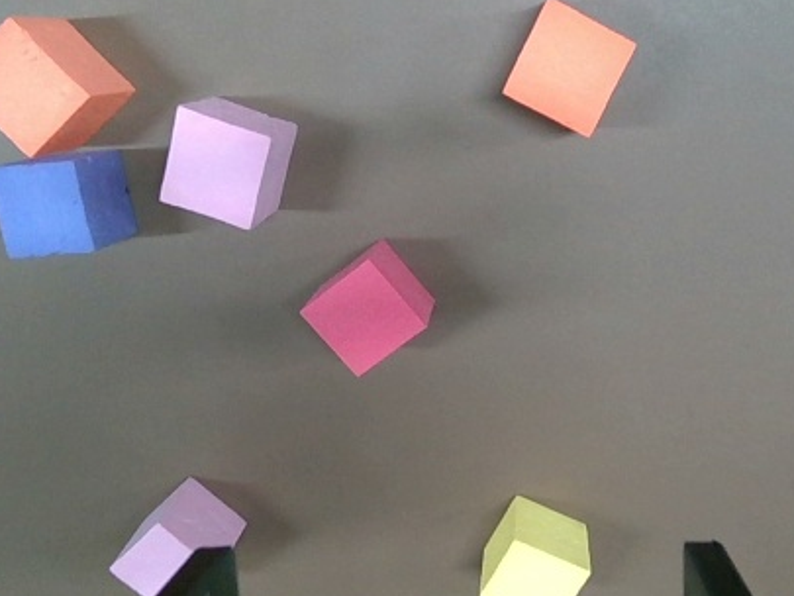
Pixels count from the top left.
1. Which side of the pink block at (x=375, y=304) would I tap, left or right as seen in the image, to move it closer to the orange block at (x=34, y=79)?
right
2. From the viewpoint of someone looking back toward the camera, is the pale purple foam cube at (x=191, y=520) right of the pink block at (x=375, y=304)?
yes
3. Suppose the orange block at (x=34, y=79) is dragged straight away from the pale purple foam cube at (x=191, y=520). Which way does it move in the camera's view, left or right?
left
